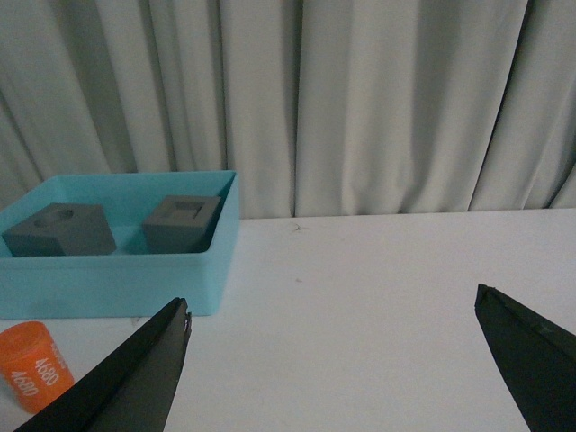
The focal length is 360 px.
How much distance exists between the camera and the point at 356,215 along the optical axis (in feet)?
2.19

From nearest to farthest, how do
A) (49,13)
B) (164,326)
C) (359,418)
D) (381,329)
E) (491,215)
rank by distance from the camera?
(164,326)
(359,418)
(381,329)
(49,13)
(491,215)

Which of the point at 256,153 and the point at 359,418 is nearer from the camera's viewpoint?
the point at 359,418

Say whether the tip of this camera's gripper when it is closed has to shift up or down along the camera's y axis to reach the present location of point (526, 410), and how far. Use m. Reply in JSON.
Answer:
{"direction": "down", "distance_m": 0.022}

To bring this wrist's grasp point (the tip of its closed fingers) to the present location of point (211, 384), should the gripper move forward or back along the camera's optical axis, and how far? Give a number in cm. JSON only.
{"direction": "forward", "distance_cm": 27.4}

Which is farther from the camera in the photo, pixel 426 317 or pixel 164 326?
pixel 426 317

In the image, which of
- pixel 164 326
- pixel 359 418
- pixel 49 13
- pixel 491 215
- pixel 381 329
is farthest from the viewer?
pixel 491 215

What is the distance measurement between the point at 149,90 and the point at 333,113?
0.903ft

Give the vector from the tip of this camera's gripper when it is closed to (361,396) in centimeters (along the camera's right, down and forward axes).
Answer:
(6.5, 15.5, 25.9)

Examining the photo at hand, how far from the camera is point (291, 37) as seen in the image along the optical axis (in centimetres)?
49.9

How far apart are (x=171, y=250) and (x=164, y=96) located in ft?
0.78

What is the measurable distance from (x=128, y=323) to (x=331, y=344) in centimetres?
25.4

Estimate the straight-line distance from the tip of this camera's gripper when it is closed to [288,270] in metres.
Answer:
0.43

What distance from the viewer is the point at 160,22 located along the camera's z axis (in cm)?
47.1

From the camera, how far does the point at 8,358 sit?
0.31 meters

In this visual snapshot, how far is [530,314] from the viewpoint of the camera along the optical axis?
8.4 centimetres

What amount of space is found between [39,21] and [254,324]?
0.49 meters

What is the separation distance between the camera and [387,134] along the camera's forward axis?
1.898 ft

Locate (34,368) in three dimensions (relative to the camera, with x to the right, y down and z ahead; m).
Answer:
(-0.230, 0.134, 0.321)

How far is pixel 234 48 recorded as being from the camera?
0.49 meters

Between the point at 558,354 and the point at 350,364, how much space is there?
1.133ft

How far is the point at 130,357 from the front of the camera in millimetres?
74

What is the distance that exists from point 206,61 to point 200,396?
42.6 cm

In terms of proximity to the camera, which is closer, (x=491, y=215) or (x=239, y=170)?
(x=239, y=170)

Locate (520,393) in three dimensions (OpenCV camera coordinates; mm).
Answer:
(55, 42, 85)

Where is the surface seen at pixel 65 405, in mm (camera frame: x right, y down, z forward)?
(-40, 33, 63)

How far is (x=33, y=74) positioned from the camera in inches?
19.86
